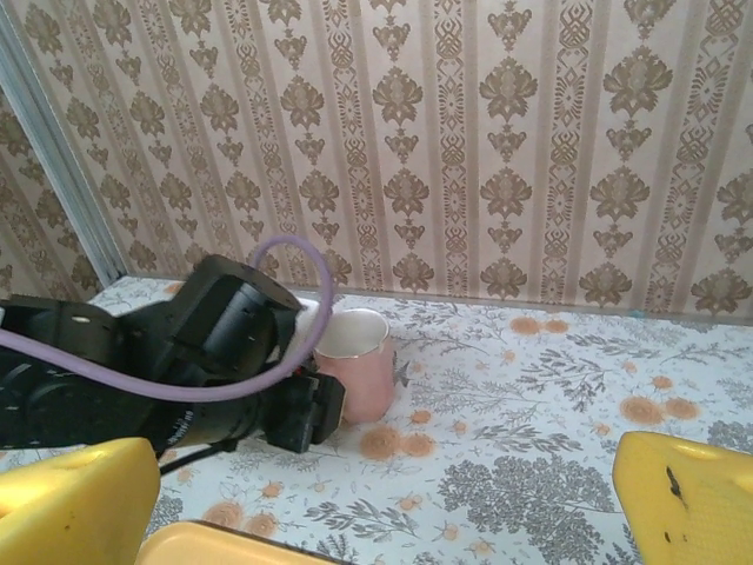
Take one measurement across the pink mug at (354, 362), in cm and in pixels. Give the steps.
True size ≈ 12.6 cm
Edges: (354, 310), (354, 423)
Size in the image = 423 - 310 = 113 px
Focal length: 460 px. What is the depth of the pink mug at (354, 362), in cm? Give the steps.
Depth = focal length * true size / size in the image = 460 * 12.6 / 113 = 51.3 cm
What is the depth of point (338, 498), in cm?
44.3
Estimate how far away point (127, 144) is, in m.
0.785
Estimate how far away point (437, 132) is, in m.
0.614
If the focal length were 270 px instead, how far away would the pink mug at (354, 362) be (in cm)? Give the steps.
Depth = focal length * true size / size in the image = 270 * 12.6 / 113 = 30.1 cm
